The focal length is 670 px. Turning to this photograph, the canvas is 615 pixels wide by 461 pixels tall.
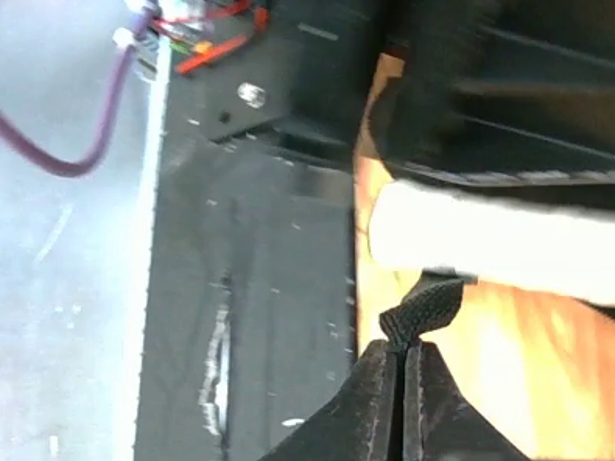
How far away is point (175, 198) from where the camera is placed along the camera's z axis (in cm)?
35.1

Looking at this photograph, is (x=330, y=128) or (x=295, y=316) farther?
(x=295, y=316)

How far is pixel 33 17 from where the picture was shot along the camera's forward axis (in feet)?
1.691

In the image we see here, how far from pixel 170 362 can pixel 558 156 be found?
0.227m

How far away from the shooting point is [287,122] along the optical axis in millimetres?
109

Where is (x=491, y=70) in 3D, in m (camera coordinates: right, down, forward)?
(0.032, -0.027, 0.113)

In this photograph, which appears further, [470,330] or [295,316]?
[295,316]

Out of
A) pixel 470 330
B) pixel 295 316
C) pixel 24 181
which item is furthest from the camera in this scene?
pixel 24 181

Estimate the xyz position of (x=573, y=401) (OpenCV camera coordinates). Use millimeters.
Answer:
(85, 54, 201)

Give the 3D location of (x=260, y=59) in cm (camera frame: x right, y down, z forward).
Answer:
(-2.1, -8.3, 34.0)

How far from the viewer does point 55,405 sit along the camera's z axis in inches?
14.02

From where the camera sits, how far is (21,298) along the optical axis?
40.9cm

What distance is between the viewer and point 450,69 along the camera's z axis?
106 millimetres

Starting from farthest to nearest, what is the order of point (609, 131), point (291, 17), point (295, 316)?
point (295, 316) → point (609, 131) → point (291, 17)

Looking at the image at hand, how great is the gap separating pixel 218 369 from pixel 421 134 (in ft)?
0.660

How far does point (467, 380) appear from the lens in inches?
8.87

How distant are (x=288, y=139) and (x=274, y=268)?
187 millimetres

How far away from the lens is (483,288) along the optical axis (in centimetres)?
23.3

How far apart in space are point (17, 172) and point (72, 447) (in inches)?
7.86

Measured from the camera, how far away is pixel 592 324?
0.673ft

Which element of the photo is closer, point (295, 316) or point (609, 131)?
point (609, 131)

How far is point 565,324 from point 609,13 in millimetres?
128

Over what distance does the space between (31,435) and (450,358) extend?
0.239 metres
